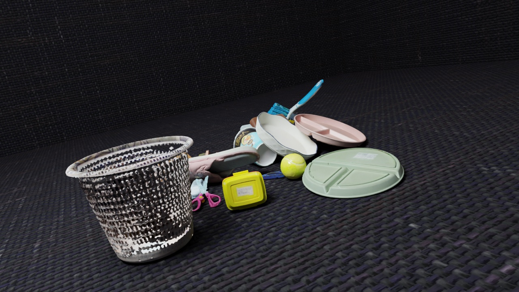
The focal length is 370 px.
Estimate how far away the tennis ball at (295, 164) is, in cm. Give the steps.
Endpoints: (280, 165), (306, 165)
True size: about 6.7 cm
Size in the image = 306 - 280 = 26 px
Distance = focal length * true size / size in the image = 370 * 6.7 / 26 = 95.3 cm
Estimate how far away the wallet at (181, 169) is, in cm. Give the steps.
Endpoints: (158, 163), (194, 178)
True size: about 12.6 cm
Size in the image = sqrt((194 - 158)^2 + (178 - 163)^2) = 39 px
Distance = focal length * true size / size in the image = 370 * 12.6 / 39 = 119.5 cm
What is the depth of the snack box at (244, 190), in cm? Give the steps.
Endpoints: (223, 194), (264, 185)
True size: about 9.6 cm
Size in the image = sqrt((264 - 223)^2 + (194 - 185)^2) = 42 px
Distance = focal length * true size / size in the image = 370 * 9.6 / 42 = 84.6 cm
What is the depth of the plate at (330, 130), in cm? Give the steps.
Endpoints: (294, 118), (366, 140)
True size: about 23.4 cm
Size in the image = sqrt((366 - 294)^2 + (140 - 118)^2) = 75 px
Distance = focal length * true size / size in the image = 370 * 23.4 / 75 = 115.4 cm
